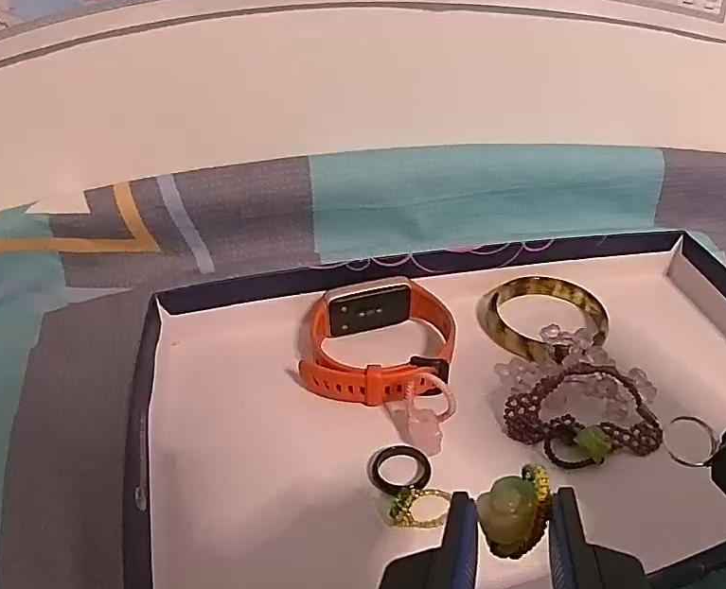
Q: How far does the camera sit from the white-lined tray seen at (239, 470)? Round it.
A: Around 22 centimetres.
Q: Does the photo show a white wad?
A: No.
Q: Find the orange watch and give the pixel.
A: (377, 342)
